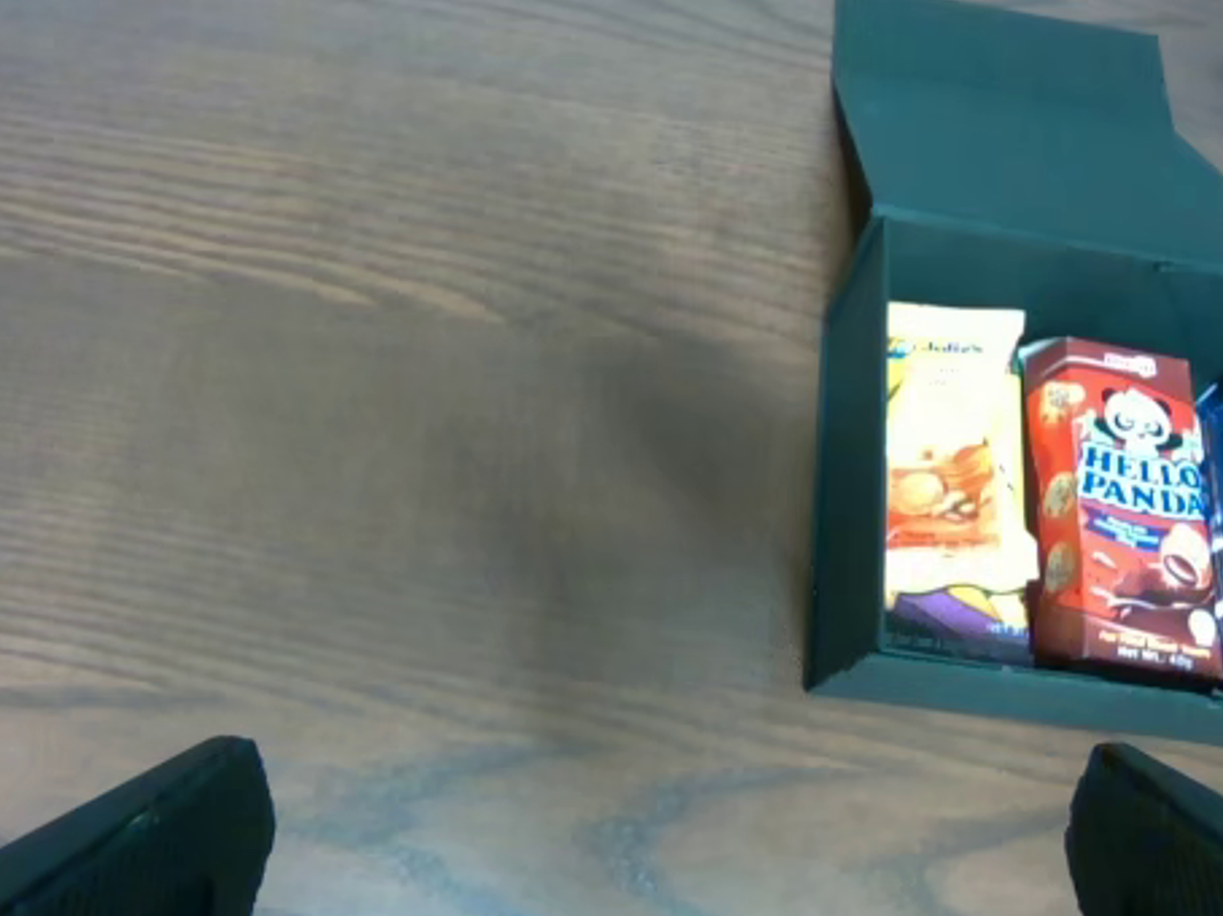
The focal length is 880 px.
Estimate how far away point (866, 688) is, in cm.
33.4
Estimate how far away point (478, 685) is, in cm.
34.1
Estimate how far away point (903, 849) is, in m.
0.334
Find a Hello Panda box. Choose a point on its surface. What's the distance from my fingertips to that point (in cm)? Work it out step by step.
Where the fingertips would meet: at (655, 788), depth: about 9.5 cm
Hello Panda box: at (1116, 435), depth: about 35.8 cm
Ahead = object depth - fingertip depth = 35.8 - 9.5 = 26.3 cm
Right of the fingertips: about 18.6 cm
Down from the fingertips: about -5.2 cm
Total distance = sqrt(ahead^2 + right^2 + down^2) = sqrt(26.3^2 + 18.6^2 + (-5.2)^2) = 32.6 cm
